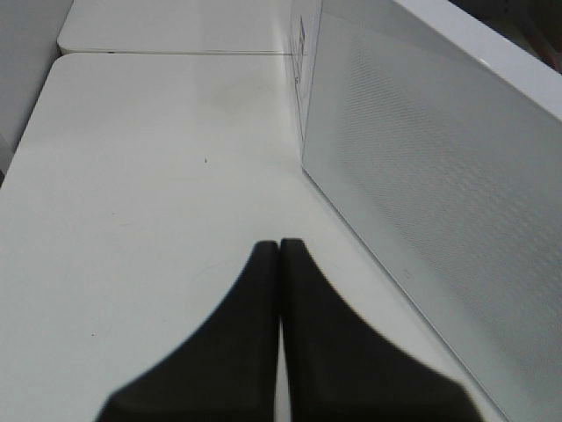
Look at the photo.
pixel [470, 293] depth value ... 13.4 in
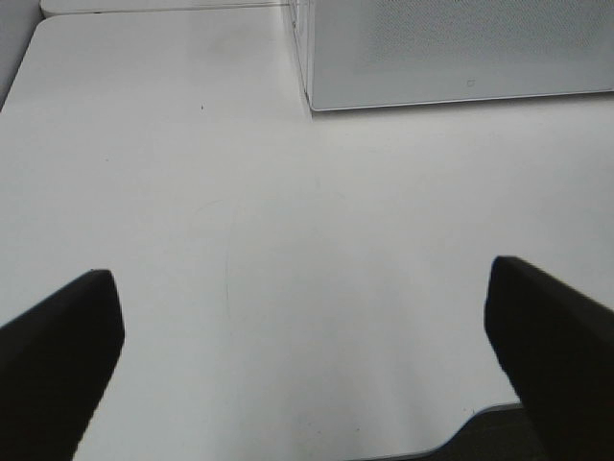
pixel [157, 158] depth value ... 19.7 in
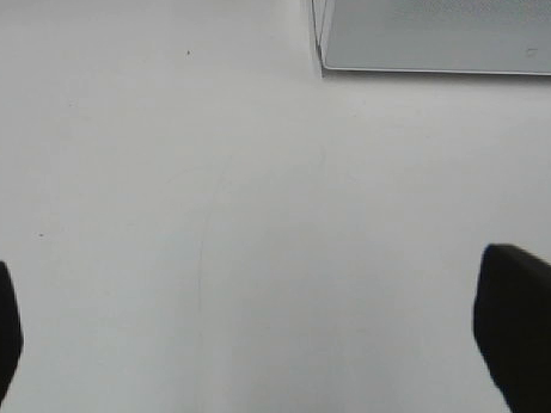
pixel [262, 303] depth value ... 16.0 in
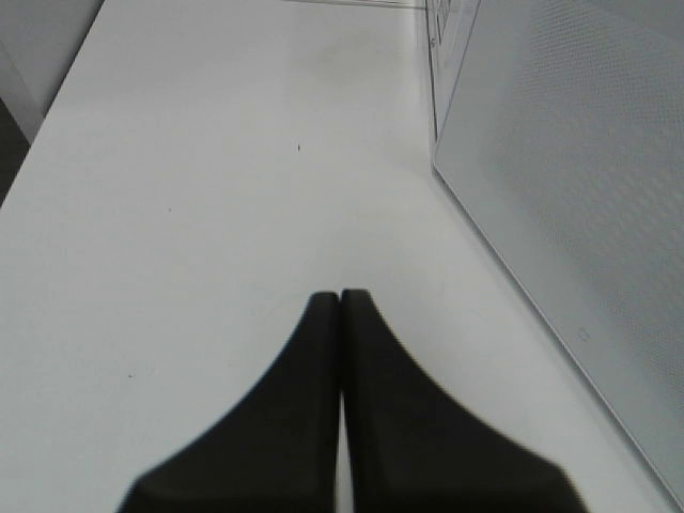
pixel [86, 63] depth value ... 20.8 in
